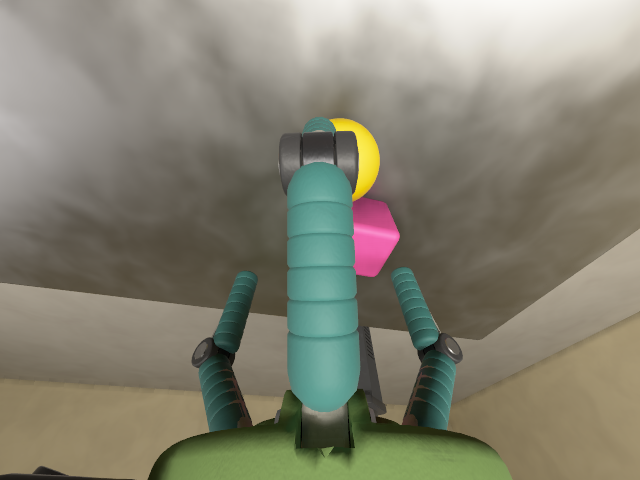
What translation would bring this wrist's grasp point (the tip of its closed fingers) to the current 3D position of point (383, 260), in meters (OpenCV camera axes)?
(0.048, 0.016, 0.045)

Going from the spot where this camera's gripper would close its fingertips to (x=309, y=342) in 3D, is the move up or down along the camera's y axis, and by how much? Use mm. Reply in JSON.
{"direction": "down", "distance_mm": 17}

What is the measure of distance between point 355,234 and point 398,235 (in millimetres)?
32

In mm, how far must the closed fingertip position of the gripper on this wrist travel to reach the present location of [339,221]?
90

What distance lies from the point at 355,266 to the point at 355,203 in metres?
0.050

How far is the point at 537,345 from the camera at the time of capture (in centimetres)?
223.0

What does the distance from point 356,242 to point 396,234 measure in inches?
1.14

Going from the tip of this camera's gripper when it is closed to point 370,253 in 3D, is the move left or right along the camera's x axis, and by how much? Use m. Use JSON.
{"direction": "right", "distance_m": 0.036}

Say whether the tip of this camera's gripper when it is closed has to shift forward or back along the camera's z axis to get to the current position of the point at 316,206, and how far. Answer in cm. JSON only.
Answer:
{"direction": "back", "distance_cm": 9.1}

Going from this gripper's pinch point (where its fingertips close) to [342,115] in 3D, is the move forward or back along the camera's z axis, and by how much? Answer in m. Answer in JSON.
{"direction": "forward", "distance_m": 0.024}

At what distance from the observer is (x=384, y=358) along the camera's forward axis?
2.401 metres

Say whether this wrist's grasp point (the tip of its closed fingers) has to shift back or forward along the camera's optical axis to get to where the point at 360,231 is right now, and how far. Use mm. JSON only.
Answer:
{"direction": "forward", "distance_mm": 27}

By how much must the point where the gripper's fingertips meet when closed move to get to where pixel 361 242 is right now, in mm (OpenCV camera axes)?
(28, 2, 33)

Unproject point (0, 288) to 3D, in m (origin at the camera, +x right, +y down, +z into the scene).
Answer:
(-2.246, 0.341, 1.617)

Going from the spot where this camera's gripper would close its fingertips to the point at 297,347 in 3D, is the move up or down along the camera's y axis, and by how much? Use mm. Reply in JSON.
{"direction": "down", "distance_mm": 18}

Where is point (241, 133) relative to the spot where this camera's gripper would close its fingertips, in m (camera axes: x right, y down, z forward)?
(-0.058, -0.076, 0.032)

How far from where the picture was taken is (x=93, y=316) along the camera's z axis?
1854mm

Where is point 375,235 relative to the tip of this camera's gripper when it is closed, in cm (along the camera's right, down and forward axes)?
(3.7, -0.3, 2.9)

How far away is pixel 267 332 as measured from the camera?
2037 mm

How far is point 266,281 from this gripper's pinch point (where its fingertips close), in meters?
0.160
